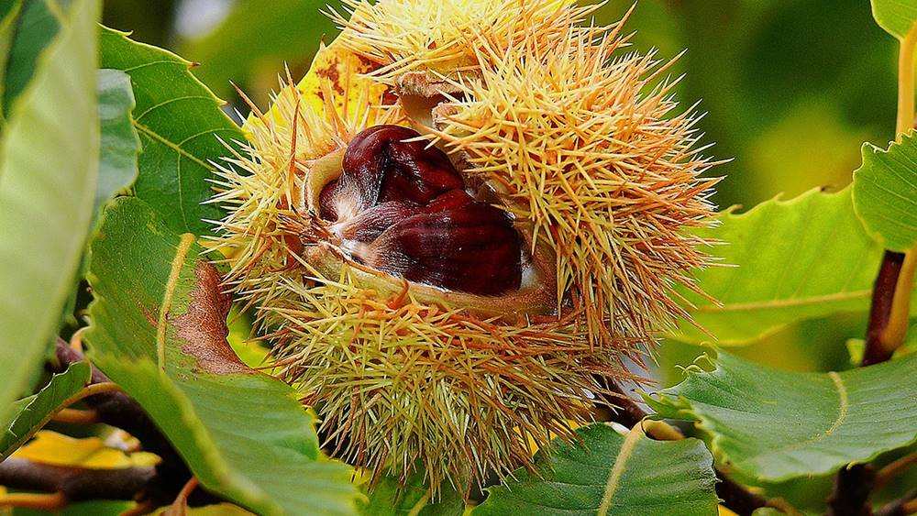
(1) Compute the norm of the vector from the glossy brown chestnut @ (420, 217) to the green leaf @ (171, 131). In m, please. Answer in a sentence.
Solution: A straight line from the glossy brown chestnut @ (420, 217) to the green leaf @ (171, 131) would be 0.050 m long.
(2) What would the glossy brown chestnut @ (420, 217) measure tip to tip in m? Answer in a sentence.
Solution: Along its longest axis, the glossy brown chestnut @ (420, 217) measures 0.029 m.
